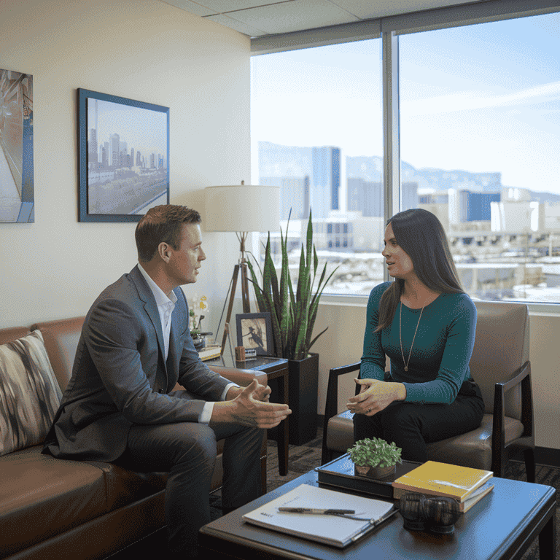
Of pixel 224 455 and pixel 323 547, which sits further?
pixel 224 455

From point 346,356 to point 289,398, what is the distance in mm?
478

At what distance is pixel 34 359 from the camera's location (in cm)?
251

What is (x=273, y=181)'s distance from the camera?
4559mm

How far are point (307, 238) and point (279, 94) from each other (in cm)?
126

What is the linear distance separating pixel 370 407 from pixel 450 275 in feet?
2.33

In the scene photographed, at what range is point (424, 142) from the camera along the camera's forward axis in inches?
156

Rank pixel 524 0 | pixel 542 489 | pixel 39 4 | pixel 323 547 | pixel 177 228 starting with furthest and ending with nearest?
pixel 524 0
pixel 39 4
pixel 177 228
pixel 542 489
pixel 323 547

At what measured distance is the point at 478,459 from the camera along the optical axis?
8.01 feet

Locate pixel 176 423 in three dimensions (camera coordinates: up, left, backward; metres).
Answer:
(-0.52, 0.37, -2.25)

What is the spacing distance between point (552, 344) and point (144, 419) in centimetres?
235

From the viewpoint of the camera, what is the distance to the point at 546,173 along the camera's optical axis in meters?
3.61

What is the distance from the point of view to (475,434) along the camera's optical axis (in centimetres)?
254

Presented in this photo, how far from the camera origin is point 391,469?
195cm

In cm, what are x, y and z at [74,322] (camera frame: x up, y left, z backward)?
(-20, 94, -287)

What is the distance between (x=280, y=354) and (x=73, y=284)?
4.38ft

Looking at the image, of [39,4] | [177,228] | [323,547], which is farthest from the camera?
[39,4]

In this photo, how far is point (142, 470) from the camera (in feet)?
7.46

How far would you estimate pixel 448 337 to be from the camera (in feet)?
8.27

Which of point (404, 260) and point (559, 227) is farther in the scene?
point (559, 227)

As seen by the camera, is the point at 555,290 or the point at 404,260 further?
the point at 555,290

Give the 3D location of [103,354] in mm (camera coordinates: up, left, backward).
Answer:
(-261, 616, -2180)

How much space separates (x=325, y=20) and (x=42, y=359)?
2778 millimetres
